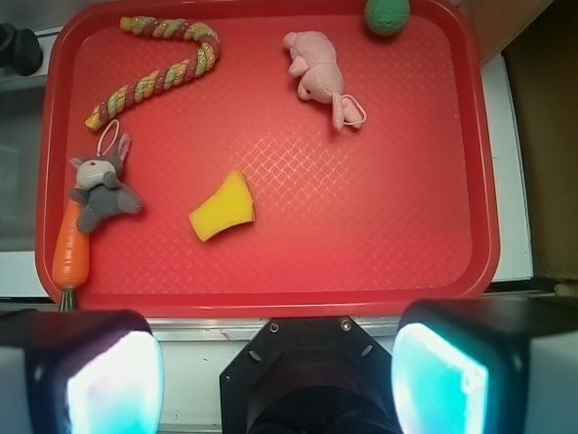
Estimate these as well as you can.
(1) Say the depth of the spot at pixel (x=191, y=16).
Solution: 30.8 centimeters
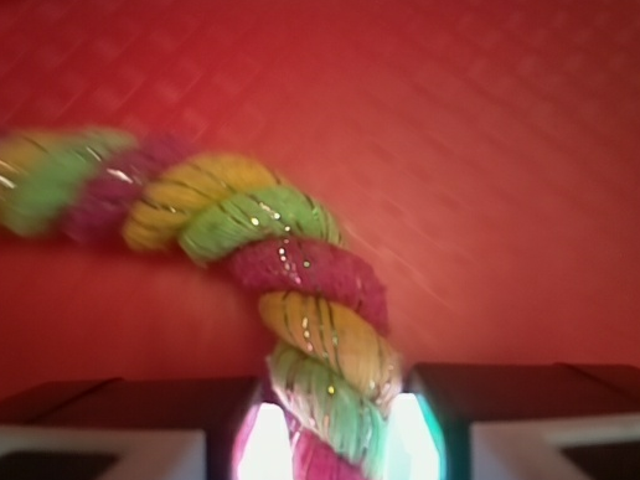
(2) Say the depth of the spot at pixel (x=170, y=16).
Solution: 10.3 centimeters
